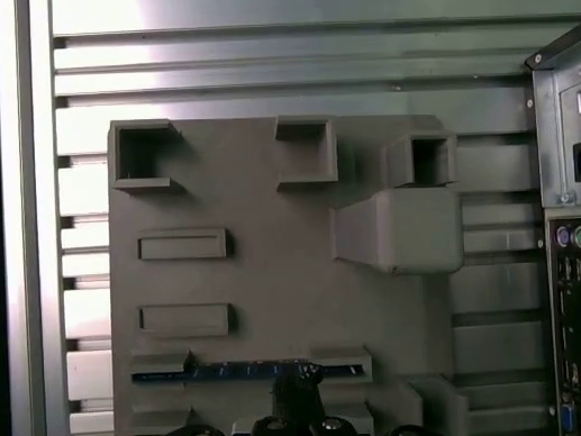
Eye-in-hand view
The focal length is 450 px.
Based on this photo, what's the distance between the grey fixture plate @ (269, 280) and the PC case @ (575, 114)? No need to be exact.
around 22cm

Based on this photo, what's the distance between point (159, 207) and point (541, 64)? No need to be exact.
around 26cm

Can you measure point (441, 42) to point (147, 90)? No need to be exact.
around 20cm

Estimate the distance between the camera and point (242, 359). No need to be exact.
around 28cm

